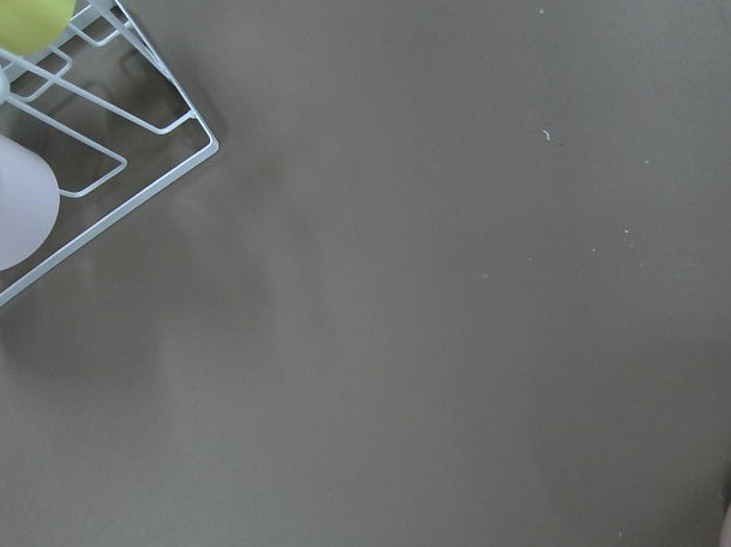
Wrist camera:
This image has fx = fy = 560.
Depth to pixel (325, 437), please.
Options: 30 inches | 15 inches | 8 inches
15 inches

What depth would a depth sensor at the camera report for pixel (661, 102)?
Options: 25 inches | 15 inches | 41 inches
15 inches

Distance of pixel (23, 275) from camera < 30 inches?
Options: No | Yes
Yes

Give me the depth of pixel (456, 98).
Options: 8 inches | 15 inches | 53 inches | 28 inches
15 inches

